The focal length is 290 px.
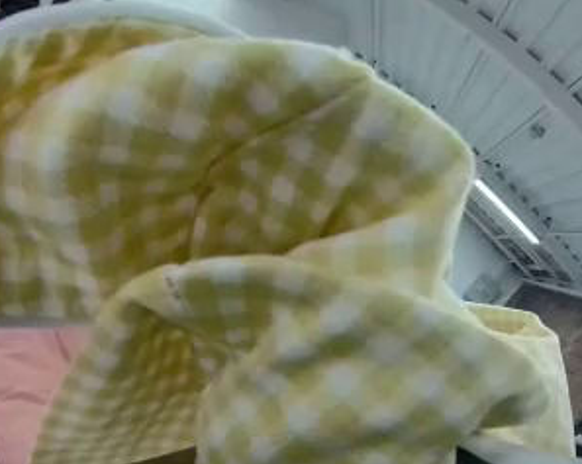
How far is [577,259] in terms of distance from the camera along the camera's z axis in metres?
3.086

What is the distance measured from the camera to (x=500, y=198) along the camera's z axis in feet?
10.990

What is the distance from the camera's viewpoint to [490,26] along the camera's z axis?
69.41 inches

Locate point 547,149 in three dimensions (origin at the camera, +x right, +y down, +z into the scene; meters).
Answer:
(2.514, -0.945, 2.282)

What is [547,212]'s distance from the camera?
3049mm

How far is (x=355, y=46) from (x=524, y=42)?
2579 millimetres

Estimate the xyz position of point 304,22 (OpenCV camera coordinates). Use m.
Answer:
(0.074, -2.678, 3.479)

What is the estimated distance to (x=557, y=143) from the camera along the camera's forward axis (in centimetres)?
209.4

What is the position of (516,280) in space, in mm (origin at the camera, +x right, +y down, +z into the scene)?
(3981, 782, 4239)

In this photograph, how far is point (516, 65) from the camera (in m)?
1.721

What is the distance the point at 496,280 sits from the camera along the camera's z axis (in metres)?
4.350

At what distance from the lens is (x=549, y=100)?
1.660 metres

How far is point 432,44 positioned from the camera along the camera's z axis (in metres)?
2.586
